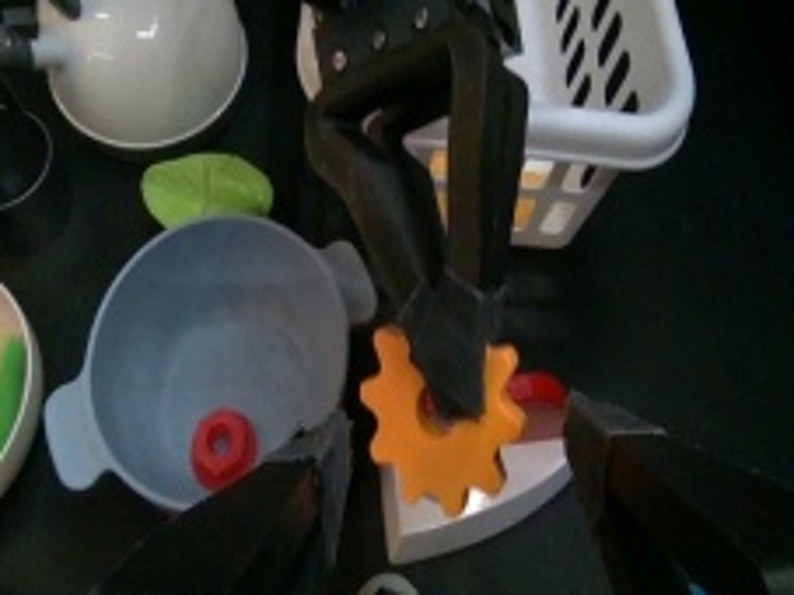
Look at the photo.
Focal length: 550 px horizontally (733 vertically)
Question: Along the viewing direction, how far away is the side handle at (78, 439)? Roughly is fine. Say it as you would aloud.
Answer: Twenty-three centimetres

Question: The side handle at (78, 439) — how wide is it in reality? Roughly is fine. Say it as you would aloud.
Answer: Two centimetres

